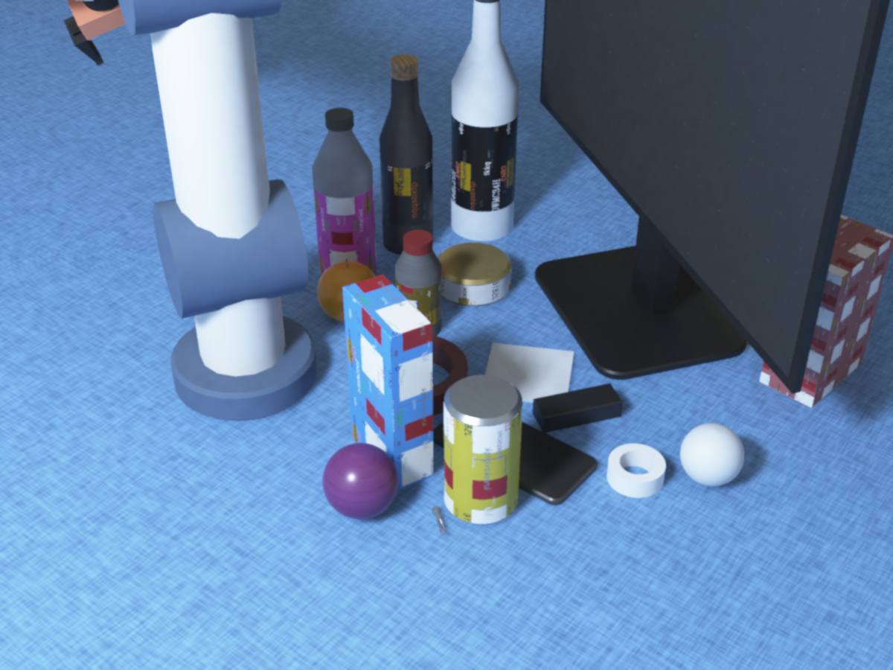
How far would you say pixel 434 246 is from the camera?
1419mm

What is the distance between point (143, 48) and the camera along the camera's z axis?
188.4cm

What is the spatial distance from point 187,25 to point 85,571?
18.10 inches

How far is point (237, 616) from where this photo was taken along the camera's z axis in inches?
38.14

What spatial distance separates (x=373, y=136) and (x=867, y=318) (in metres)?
0.74

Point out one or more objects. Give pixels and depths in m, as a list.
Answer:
- bottle [421,276]: 1.220 m
- can [475,274]: 1.307 m

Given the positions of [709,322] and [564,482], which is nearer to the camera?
[564,482]

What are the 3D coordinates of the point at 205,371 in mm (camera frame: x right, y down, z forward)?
(-236, 35, 1170)

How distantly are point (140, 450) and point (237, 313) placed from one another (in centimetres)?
16.0

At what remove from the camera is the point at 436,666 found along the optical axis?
0.93 meters

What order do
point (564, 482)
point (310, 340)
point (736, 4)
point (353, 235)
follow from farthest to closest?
point (353, 235), point (310, 340), point (564, 482), point (736, 4)

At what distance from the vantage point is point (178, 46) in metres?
0.97

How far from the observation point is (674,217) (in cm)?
116.9

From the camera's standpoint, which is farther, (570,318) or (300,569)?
(570,318)

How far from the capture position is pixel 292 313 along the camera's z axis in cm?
130.7

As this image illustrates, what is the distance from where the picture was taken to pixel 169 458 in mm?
1119

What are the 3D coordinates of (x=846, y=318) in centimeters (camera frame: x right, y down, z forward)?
(38.2, -1.6, 114.2)

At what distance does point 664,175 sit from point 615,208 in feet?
1.03
